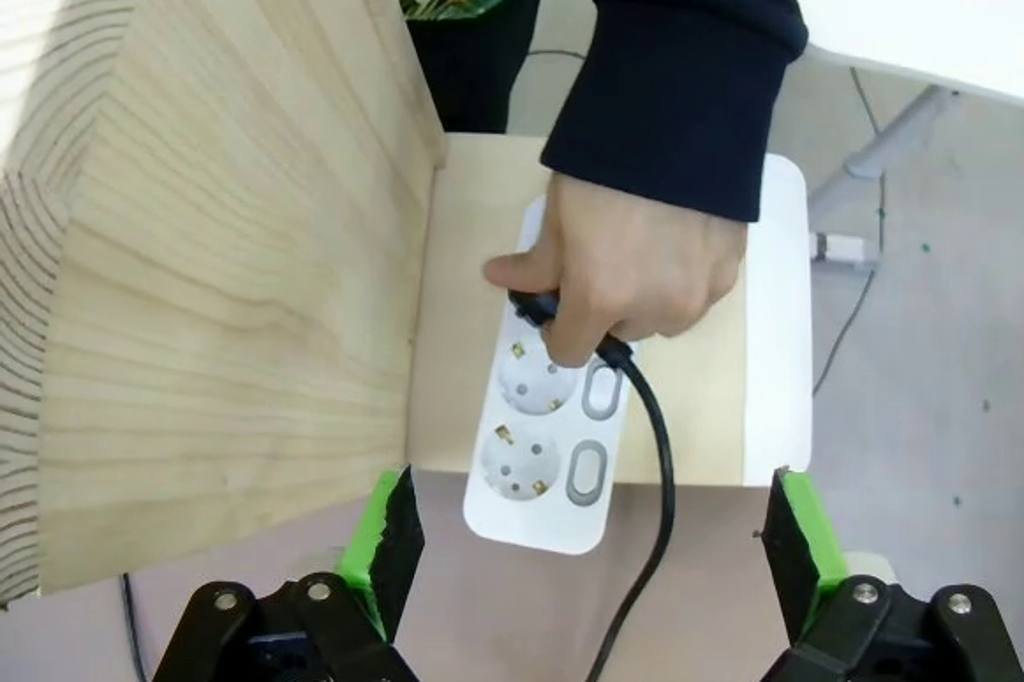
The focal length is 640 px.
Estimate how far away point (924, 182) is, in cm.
140.6
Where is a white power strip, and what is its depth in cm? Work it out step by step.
Pixel: (550, 425)
Endpoints: (480, 419), (618, 447)
Size in pixels = √((618 − 480)² + (447 − 419)²) = 141 px
True size ≈ 6.7 cm
Depth = focal length × true size ÷ size in pixels = 640 × 6.7 ÷ 141 = 30.4 cm
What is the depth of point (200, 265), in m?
0.123
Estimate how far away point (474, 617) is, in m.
0.370
